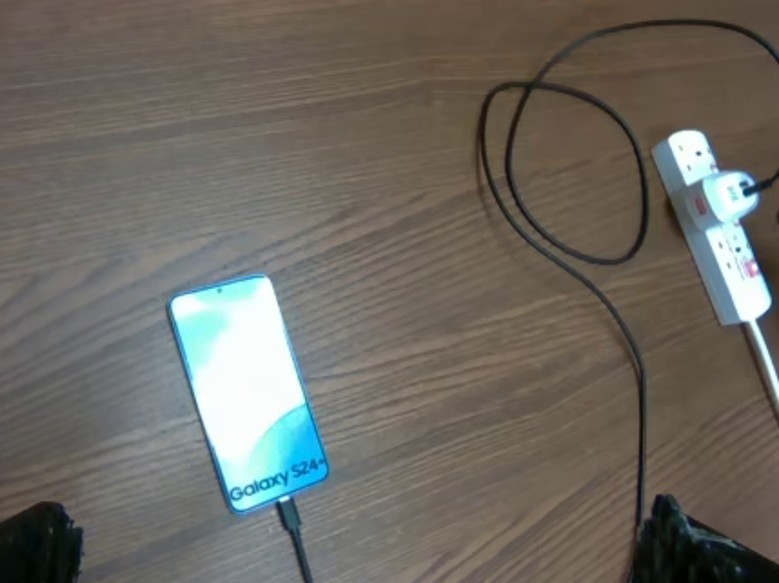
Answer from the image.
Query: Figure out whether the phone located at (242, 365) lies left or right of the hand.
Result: left
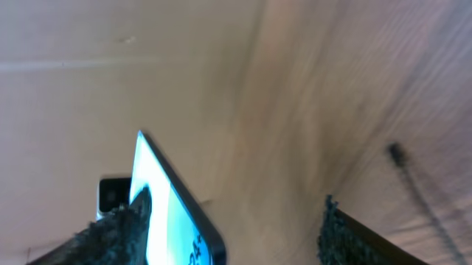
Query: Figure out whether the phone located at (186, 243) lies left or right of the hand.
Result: left
